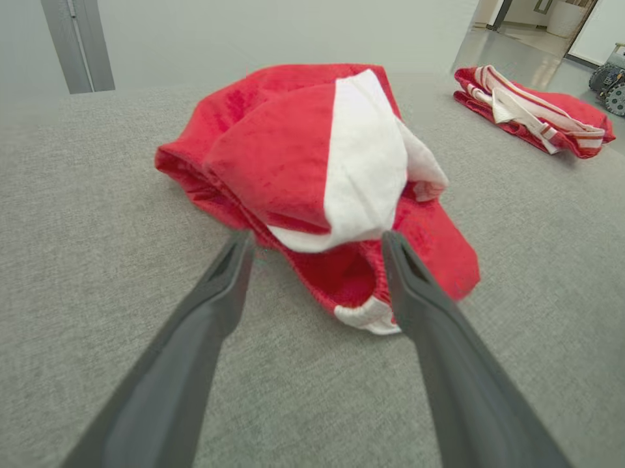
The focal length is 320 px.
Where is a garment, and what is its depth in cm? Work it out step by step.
Location: (547, 117)
Opposite edges: (455, 72), (602, 145)
Size in pixels = sqrt((602 - 455)**2 + (145 - 72)**2) = 164 px
Physical size ~ 19.0 cm
Distance = focal length * physical size / size in pixels = 320 * 19.0 / 164 = 37.1 cm
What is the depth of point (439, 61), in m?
0.96
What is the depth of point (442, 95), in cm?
43.1
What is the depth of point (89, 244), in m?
0.16
